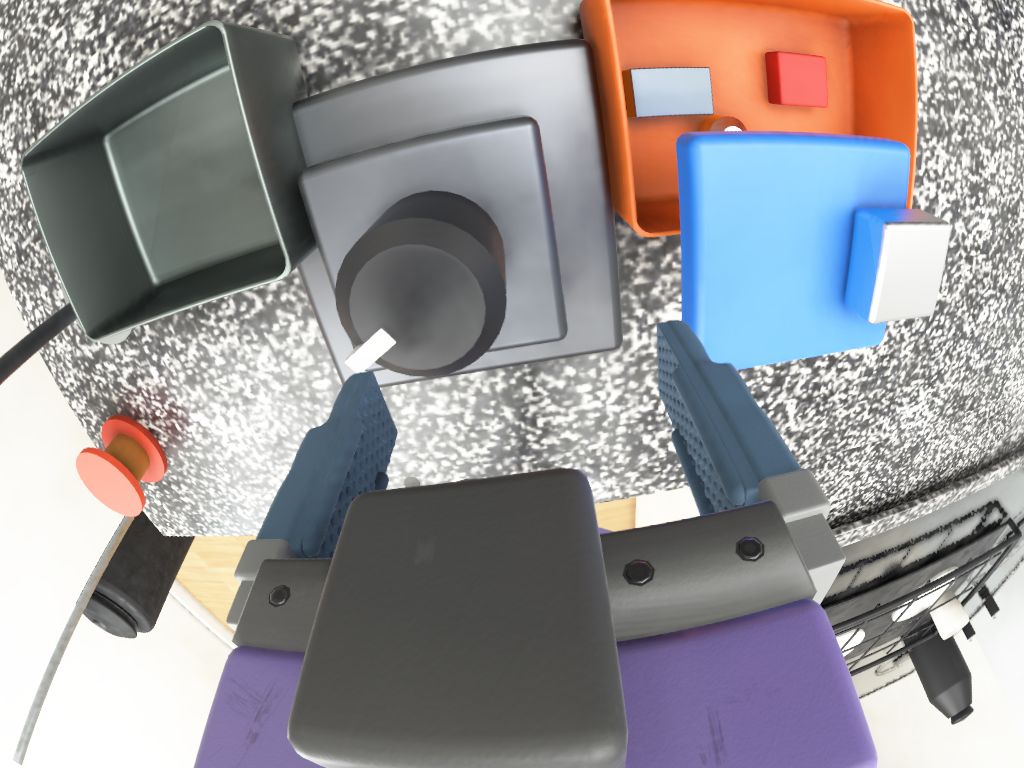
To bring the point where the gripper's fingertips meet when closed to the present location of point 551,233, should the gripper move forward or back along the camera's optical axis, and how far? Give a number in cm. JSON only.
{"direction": "forward", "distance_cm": 6.1}

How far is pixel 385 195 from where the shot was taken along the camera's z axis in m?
0.204

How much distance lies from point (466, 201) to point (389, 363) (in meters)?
0.081

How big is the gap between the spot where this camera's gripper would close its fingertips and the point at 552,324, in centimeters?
9.4

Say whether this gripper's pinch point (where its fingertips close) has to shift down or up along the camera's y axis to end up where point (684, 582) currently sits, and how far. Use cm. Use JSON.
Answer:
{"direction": "down", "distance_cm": 3.0}

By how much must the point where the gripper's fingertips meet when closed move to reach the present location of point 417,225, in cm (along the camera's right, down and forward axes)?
(-3.6, -5.5, 0.0)

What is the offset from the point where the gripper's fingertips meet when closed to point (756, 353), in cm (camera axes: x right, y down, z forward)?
(10.2, -1.2, 2.4)

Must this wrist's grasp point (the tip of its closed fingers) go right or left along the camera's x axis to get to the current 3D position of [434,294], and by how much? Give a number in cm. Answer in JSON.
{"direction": "left", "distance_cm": 3.0}

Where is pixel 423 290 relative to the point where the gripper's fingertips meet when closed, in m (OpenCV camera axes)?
(-0.034, -0.033, 0.009)

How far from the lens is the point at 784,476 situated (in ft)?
0.267

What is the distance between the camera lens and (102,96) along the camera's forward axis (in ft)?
0.492

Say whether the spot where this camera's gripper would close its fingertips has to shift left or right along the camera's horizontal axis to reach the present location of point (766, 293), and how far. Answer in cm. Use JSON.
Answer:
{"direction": "right", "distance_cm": 9.9}

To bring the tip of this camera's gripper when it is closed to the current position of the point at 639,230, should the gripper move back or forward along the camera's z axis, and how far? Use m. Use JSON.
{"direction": "forward", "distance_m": 0.069}

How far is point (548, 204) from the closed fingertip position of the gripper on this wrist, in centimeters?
10.1

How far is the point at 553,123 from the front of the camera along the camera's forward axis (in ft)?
0.743

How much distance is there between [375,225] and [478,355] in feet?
0.216

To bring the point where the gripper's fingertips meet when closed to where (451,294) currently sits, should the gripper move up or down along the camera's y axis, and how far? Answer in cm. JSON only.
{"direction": "up", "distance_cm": 3.2}

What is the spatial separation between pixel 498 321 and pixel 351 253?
0.204 feet

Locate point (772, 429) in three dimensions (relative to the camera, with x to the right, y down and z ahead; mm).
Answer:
(59, 10, 95)

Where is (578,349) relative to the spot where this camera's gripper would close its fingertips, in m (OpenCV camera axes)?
(0.042, -0.022, 0.148)
